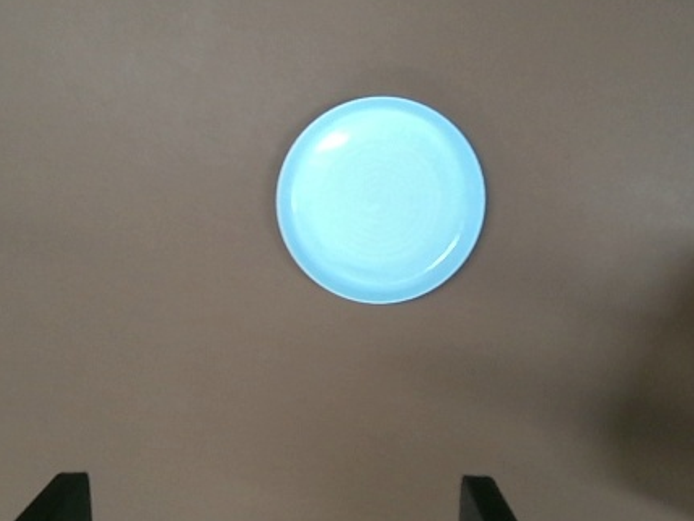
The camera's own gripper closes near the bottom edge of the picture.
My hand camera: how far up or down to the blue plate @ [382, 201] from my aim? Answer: up by 9.2 cm
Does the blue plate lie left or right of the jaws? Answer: right
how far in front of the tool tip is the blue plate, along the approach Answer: 42.1 cm
